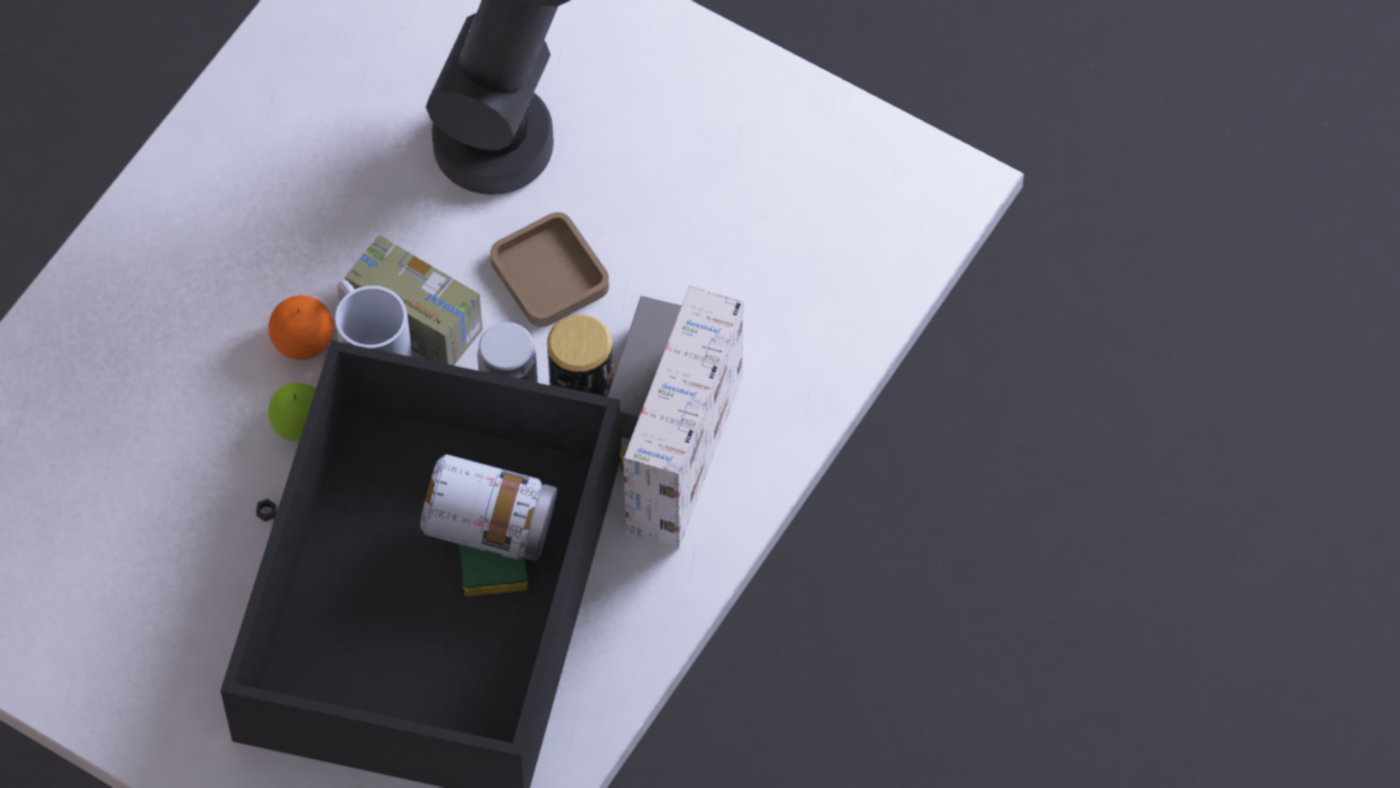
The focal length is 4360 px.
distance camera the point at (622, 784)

5.28 metres

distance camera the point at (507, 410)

4.42 metres

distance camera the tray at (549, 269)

4.58 metres

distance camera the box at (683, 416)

4.31 metres

